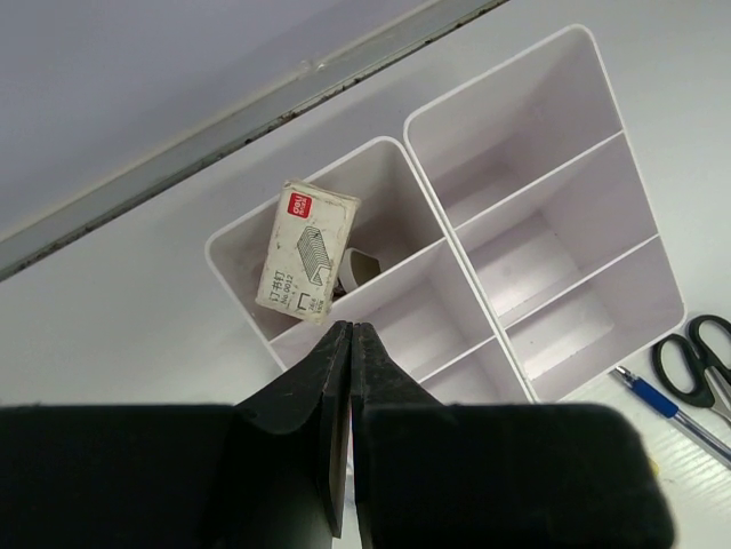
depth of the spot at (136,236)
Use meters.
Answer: 0.327 m
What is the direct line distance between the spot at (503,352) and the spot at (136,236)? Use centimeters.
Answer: 27.0 cm
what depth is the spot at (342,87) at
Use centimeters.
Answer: 34.8 cm
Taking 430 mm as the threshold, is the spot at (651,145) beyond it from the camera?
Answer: no
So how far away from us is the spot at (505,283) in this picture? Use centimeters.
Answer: 30.1 cm
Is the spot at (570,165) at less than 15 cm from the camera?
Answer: no
